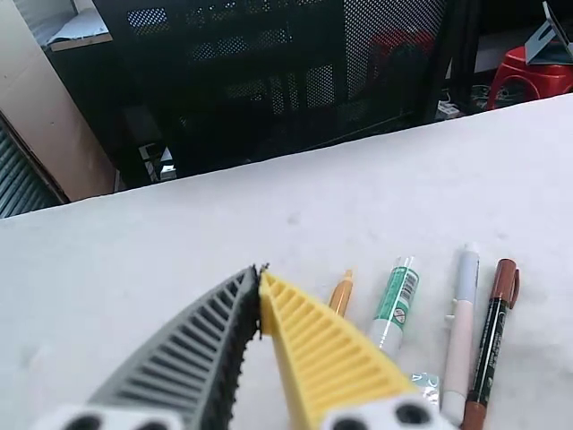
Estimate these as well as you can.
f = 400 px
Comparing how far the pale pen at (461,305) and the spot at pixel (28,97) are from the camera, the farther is the spot at pixel (28,97).
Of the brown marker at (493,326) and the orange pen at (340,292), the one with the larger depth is the orange pen.
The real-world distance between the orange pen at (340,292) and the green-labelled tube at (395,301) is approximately 1.5 inches.
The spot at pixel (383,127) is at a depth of 24.7 inches.
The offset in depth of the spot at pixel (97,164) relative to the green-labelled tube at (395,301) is 36.1 inches.
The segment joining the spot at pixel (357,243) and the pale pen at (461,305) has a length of 3.7 inches.
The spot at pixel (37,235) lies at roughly 15.8 inches from the camera.
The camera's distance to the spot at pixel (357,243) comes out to 12.9 inches.
